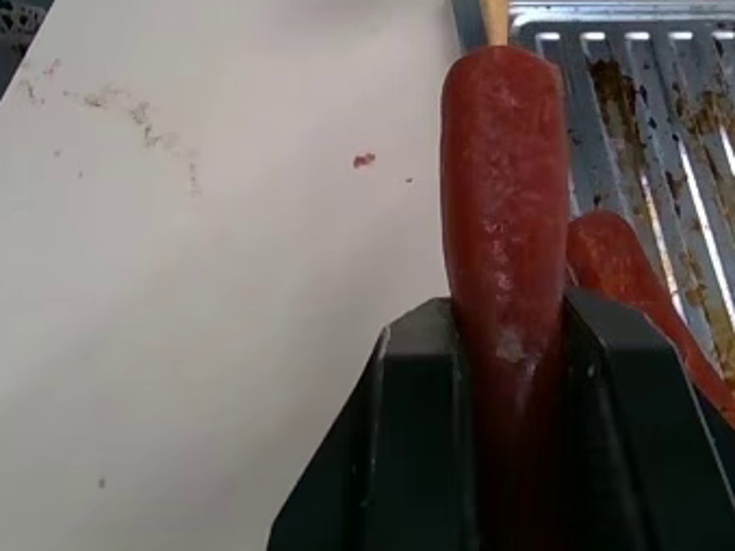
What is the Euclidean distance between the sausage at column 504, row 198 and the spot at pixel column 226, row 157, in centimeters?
It's about 12.5cm.

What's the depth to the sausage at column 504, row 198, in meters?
Roughly 0.087m from the viewpoint.

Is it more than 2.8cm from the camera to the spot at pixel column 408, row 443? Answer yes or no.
Yes

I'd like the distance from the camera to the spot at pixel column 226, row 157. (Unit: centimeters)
That's 20.2cm.

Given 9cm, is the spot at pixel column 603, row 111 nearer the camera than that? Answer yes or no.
No

